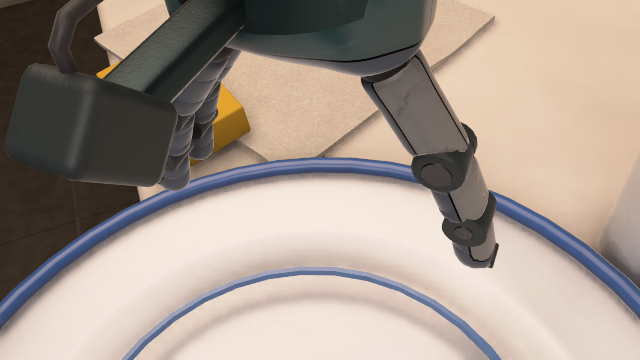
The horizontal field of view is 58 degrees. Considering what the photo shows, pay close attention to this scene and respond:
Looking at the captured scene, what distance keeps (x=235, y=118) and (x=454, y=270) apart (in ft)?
0.679

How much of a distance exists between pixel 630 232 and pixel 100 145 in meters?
0.315

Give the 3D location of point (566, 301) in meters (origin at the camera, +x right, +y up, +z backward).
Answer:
(0.145, -0.072, -0.342)

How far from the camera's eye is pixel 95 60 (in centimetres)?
212.6

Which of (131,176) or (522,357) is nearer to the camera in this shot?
(131,176)

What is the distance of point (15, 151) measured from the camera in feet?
0.324

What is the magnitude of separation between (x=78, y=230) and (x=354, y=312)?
1397 millimetres

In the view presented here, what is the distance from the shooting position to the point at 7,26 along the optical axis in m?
2.338

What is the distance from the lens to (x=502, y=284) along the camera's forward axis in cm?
35.4

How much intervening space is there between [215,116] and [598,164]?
12.43 inches

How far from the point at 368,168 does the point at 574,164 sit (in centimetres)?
15.8

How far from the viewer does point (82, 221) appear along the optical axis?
1.601 metres

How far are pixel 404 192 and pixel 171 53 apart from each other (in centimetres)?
30.7

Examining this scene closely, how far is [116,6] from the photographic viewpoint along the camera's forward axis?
0.647 m

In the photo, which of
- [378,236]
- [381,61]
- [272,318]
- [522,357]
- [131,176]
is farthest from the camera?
[378,236]

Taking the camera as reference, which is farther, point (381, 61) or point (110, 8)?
point (110, 8)

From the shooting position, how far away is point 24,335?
354 mm

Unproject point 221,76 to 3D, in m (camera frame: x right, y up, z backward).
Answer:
(-0.036, 0.038, -0.212)

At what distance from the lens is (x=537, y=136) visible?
45.9cm

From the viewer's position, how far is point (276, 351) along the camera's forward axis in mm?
347

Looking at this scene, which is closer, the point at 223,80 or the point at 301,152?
the point at 301,152

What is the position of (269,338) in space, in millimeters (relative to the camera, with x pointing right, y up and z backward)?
(-31, -96, -353)

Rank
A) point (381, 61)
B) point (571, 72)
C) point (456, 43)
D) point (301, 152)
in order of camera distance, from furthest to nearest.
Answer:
point (456, 43)
point (571, 72)
point (301, 152)
point (381, 61)
